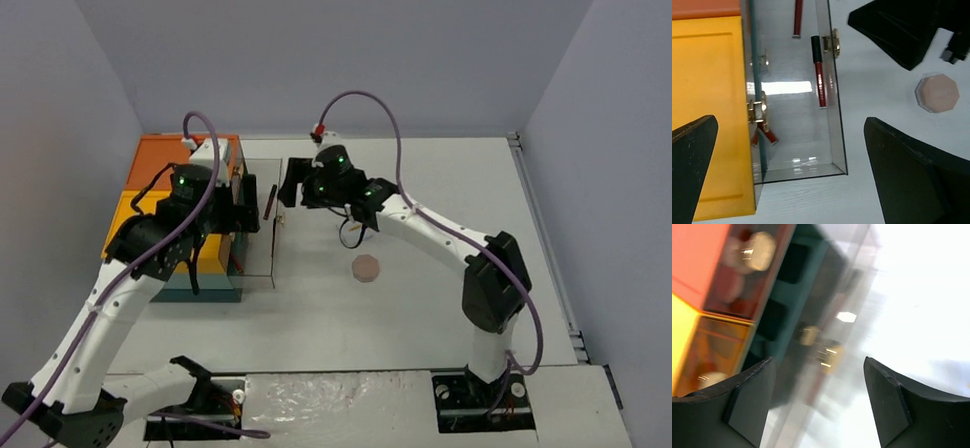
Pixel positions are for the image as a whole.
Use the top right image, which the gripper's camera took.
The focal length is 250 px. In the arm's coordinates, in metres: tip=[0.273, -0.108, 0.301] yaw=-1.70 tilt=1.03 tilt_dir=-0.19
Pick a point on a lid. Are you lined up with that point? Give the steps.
Lid: pixel (789, 149)
Where the gripper would land, going straight down: (782, 125)
Offset right in the image ≈ 0.013 m
Offset up in the image ≈ -0.041 m
Image right, in the arm's axes = (cos(yaw), sin(yaw)) = (cos(-1.70), sin(-1.70)) = (-0.129, -0.992)
Image up, in the arm's axes = (-sin(yaw), cos(yaw)) = (0.992, -0.129)
Move = offset right * image right + offset up * image up = 0.013 * (-0.129, -0.992) + (-0.041) * (0.992, -0.129) = (-0.042, -0.008) m
Target = tip + move = (0.273, -0.108) + (-0.042, -0.008) = (0.231, -0.116) m
Length of the move = sqrt((-0.042)^2 + (-0.008)^2) = 0.043 m
Lined up (within 0.02 m)? 0.043 >= 0.02, so no
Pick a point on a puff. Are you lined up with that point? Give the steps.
Puff: pixel (937, 93)
Where the gripper would land, going straight down: (782, 125)
Offset right in the image ≈ 0.263 m
Offset up in the image ≈ 0.053 m
Image right, in the arm's axes = (cos(yaw), sin(yaw)) = (cos(-1.70), sin(-1.70)) = (-0.129, -0.992)
Image up, in the arm's axes = (-sin(yaw), cos(yaw)) = (0.992, -0.129)
Move = offset right * image right + offset up * image up = 0.263 * (-0.129, -0.992) + 0.053 * (0.992, -0.129) = (0.019, -0.268) m
Target = tip + move = (0.273, -0.108) + (0.019, -0.268) = (0.292, -0.376) m
Length of the move = sqrt(0.019^2 + (-0.268)^2) = 0.269 m
Lined up (within 0.02 m)? 0.269 >= 0.02, so no
